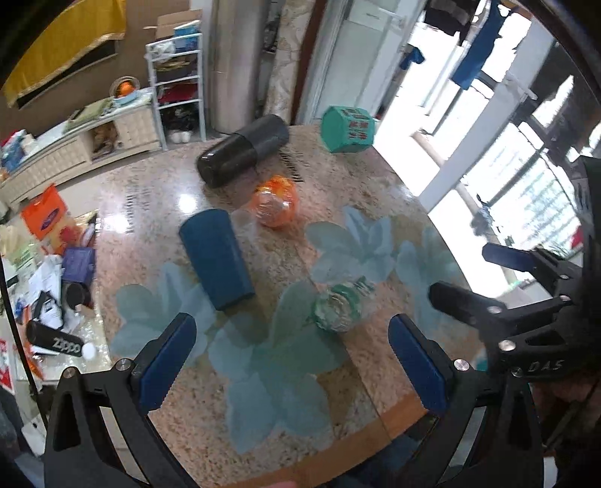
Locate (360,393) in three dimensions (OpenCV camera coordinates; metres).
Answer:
(0.091, 0.202, 0.269)

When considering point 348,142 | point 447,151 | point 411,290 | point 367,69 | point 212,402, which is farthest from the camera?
point 447,151

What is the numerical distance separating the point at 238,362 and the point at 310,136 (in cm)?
48.9

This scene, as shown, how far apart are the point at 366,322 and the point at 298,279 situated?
12.2 cm

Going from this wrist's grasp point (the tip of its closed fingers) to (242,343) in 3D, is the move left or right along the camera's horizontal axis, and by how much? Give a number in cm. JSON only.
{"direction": "left", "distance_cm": 7.0}

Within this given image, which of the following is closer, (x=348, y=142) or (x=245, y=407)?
(x=245, y=407)

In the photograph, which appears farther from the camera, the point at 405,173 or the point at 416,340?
the point at 405,173

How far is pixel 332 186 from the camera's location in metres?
0.43

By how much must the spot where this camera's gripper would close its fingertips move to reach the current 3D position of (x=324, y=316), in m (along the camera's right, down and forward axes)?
(0.034, 0.045, 0.137)

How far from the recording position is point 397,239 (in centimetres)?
40.7

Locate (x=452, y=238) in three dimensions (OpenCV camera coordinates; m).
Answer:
(1.302, -0.092, 1.602)

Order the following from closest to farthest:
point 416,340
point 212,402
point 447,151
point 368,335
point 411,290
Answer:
point 416,340 → point 212,402 → point 368,335 → point 411,290 → point 447,151

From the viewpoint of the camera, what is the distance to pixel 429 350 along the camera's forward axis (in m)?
0.07

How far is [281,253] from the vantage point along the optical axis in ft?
1.14

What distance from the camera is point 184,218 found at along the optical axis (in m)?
0.34

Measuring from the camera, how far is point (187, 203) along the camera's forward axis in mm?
358

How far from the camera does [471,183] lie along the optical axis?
1878 millimetres

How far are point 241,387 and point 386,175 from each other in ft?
1.68

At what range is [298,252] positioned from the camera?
35.5 centimetres

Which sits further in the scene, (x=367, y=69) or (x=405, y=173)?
(x=405, y=173)

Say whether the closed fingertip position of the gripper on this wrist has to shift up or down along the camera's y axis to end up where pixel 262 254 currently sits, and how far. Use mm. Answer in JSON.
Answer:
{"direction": "up", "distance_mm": 28}

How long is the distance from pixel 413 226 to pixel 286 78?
1.33m

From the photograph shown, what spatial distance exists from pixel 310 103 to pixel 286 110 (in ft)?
0.59

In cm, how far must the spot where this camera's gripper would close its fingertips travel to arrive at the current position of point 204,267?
16.7

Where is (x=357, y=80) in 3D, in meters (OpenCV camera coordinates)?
(0.462, -1.274, 1.353)

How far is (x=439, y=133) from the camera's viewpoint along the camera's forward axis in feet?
6.67

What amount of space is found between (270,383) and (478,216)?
2.31 m
